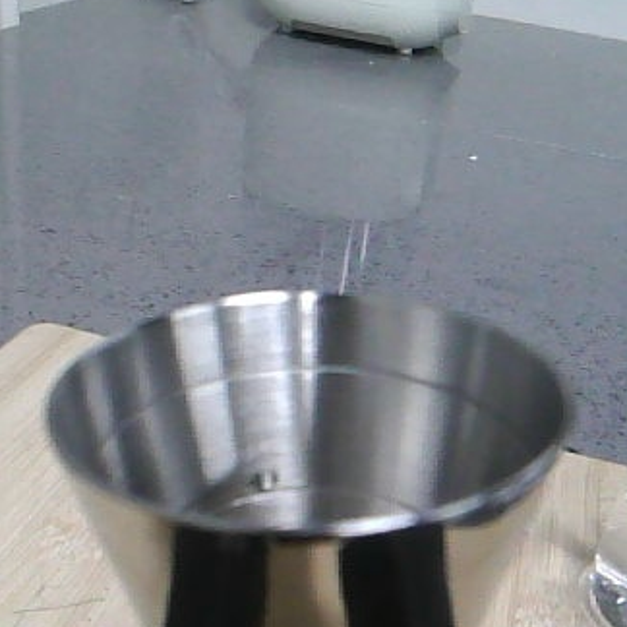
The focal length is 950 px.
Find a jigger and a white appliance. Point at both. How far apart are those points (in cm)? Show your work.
Jigger: at (304, 471), depth ≈ 10.9 cm
White appliance: at (399, 16), depth ≈ 89.6 cm
Gap in the image plane ≈ 38.6 cm
Depth gap = 89.6 − 10.9 = 78.7 cm
Straight-line distance = √(gap in the image plane² + depth gap²) = √(38.6² + 78.7²) = 87.7 cm
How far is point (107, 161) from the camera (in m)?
0.55
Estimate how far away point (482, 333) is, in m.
0.10
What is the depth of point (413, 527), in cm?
6.7
